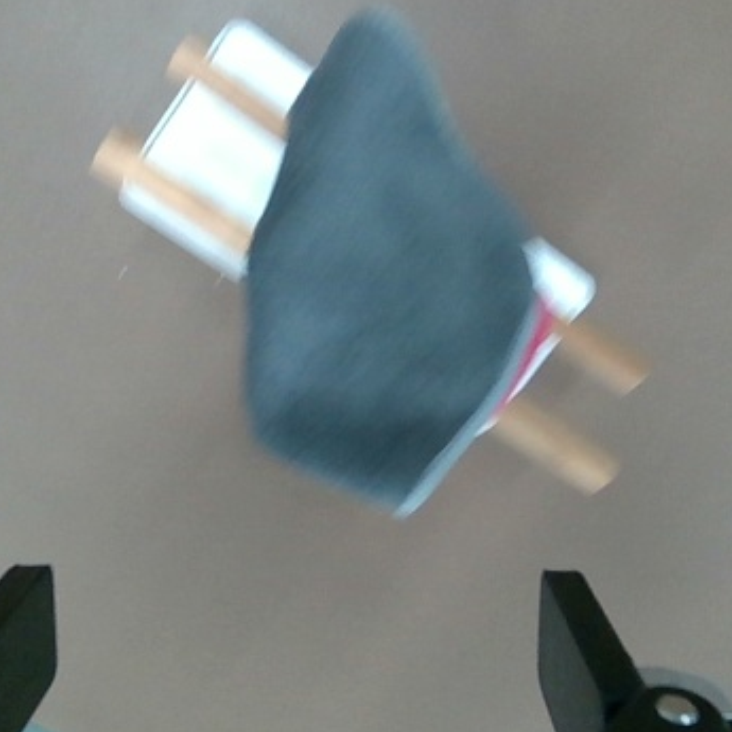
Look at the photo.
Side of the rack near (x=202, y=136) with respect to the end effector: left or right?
left
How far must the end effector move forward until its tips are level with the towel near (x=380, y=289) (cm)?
14.0 centimetres
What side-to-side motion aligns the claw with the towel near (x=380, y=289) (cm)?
right: 2.0 centimetres
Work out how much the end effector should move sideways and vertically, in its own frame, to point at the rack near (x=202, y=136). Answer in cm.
left: 6.6 centimetres / up: 10.9 centimetres
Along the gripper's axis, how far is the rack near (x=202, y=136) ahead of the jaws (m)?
0.259 metres
